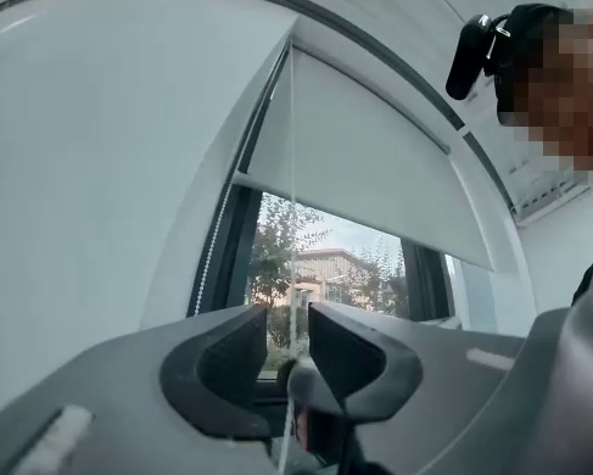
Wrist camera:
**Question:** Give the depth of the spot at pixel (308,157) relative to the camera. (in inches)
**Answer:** 18.3 inches.

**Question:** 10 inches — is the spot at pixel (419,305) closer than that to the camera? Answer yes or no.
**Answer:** No.

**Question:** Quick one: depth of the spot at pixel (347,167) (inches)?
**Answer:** 21.0 inches.

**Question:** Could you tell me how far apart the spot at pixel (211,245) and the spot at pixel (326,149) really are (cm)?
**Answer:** 43.2 centimeters.

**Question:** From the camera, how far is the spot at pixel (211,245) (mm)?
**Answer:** 291 millimeters.

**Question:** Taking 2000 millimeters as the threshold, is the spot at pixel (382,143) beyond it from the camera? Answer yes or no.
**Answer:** No.

